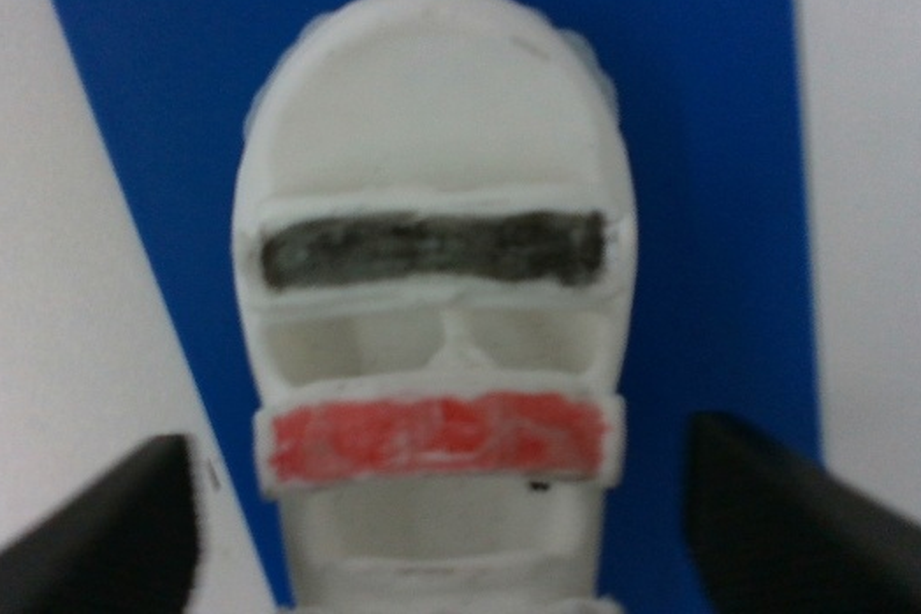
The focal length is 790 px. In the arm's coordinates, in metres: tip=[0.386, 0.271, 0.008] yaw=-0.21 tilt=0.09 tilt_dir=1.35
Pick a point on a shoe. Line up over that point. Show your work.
Shoe: at (436, 298)
Where the gripper would land: (455, 516)
Error right in the picture ≈ -0.004 m
Error up in the picture ≈ 0.037 m
Picture right, in the arm's axes = (cos(yaw), sin(yaw)) = (cos(-0.21), sin(-0.21)) = (0.978, -0.208)
Picture up, in the arm's axes = (-sin(yaw), cos(yaw)) = (0.208, 0.978)
Move = error right × picture right + error up × picture up = -0.004 × (0.978, -0.208) + 0.037 × (0.208, 0.978) = (0.004, 0.037) m
New position = tip + move = (0.386, 0.271) + (0.004, 0.037) = (0.390, 0.308) m
Length of the move = √(0.004² + 0.037²) = 0.037 m
Lined up already (within 0.02 m)? 0.037 ≥ 0.02, so no
